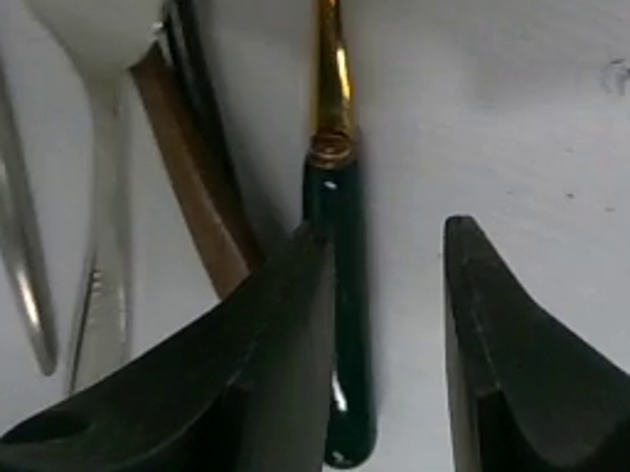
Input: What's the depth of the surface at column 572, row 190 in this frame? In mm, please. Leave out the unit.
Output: 170
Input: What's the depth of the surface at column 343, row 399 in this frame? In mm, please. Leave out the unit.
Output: 208
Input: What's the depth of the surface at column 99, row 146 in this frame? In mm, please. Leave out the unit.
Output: 188
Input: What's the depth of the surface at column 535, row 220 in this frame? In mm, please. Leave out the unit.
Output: 176
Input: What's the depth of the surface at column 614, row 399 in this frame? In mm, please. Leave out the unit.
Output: 80
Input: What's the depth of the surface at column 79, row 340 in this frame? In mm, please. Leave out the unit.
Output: 225
